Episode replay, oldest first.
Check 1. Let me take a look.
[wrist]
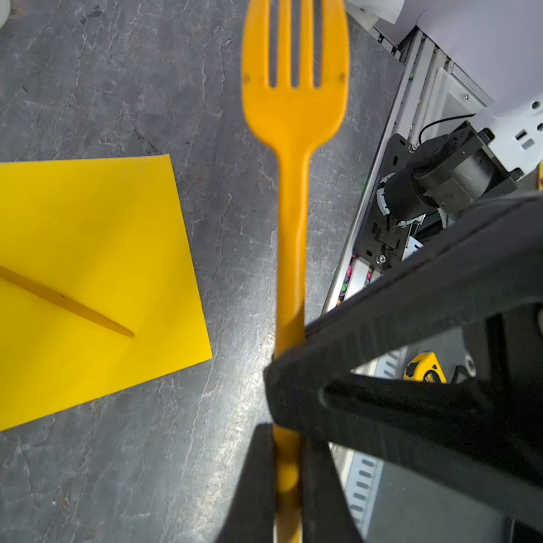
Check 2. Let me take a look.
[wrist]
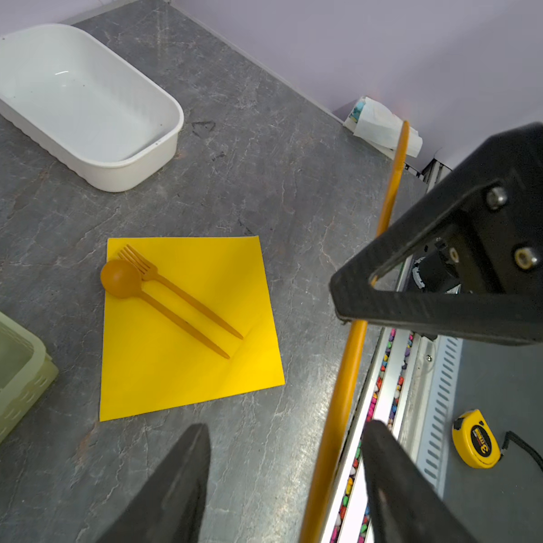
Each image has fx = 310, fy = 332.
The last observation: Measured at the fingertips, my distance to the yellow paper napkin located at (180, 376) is 28.2 centimeters.
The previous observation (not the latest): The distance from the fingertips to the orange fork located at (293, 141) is 8.4 centimeters.
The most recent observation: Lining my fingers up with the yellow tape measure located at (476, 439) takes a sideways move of 25.5 centimeters to the right.
